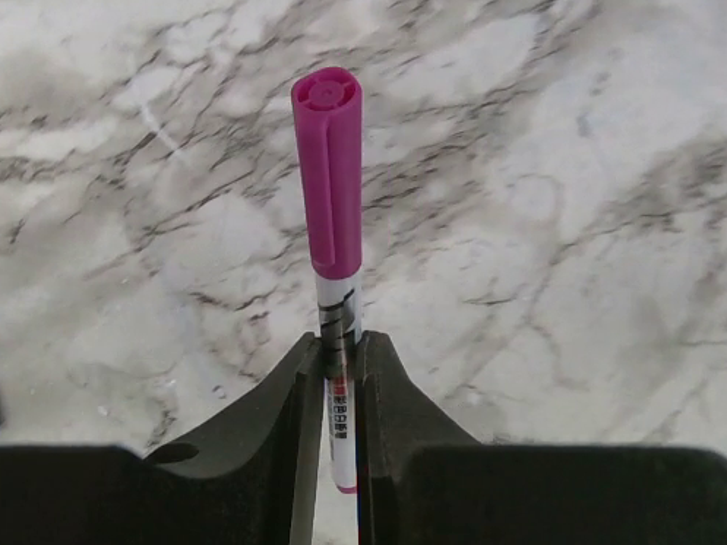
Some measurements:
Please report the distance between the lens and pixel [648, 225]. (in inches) 11.0
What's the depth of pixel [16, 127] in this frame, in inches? 7.1
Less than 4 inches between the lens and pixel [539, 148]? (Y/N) N
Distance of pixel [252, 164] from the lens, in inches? 8.2
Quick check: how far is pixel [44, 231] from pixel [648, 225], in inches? 10.3
